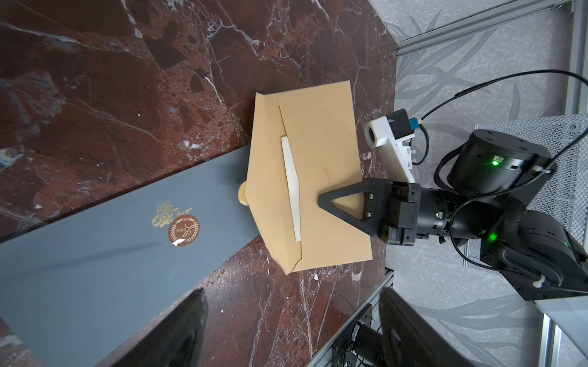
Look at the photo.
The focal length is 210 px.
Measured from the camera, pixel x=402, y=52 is 69.1 cm away.
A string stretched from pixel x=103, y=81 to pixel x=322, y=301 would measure 43.9 cm.
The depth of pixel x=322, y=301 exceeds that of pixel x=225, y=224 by 17.0 cm.
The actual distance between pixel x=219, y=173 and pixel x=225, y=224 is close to 5.7 cm.
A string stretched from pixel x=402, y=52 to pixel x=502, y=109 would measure 32.9 cm.
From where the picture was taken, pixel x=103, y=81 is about 15.7 cm away.
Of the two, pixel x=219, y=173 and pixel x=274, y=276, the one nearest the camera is pixel x=219, y=173.
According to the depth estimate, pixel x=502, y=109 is 55.7 cm from the camera.
